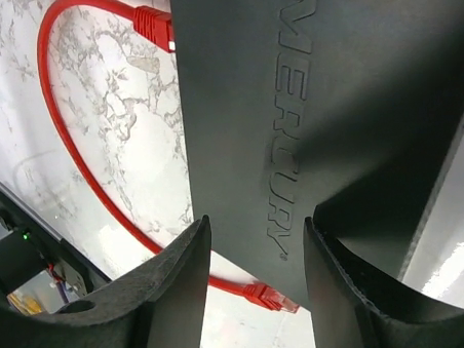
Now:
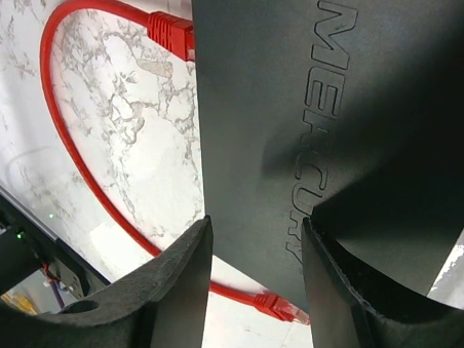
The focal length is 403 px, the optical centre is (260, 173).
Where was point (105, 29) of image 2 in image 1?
[96, 28]
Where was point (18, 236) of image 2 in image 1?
[25, 237]
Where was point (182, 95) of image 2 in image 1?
[169, 90]
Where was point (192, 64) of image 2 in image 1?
[174, 56]
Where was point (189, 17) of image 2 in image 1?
[169, 10]
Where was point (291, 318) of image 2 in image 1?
[278, 307]
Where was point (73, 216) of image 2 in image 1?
[75, 215]
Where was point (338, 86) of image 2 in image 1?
[304, 70]
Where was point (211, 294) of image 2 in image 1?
[208, 289]
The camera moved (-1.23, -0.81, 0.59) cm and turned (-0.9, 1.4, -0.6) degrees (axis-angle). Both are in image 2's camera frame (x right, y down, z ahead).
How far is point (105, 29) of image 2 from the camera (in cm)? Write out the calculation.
Match in image 1: (96, 28)
Lens distortion: small
Without the rotation = (96, 28) rotated by (0.9, -1.4, 0.6) degrees = (85, 17)
Disparity in x = 85 - 105 = -20 px
Pixels from centre = 85 - 260 = -175 px
Depth = (focal length * move right - pixels from centre * move ahead) / disparity = (403 * (-1.23) - (-175) * 0.59) / (-20) = (-495.69 - (-103.25)) / (-20) = -392.44 / (-20) = 19.6 cm
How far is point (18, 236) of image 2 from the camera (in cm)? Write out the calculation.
Match in image 1: (25, 237)
Lens distortion: small
Without the rotation = (25, 237) rotated by (0.9, -1.4, 0.6) degrees = (12, 229)
Disparity in y = 229 - 236 = -7 px, too small to triangulate
Depth by eye ≈ 48.1 cm
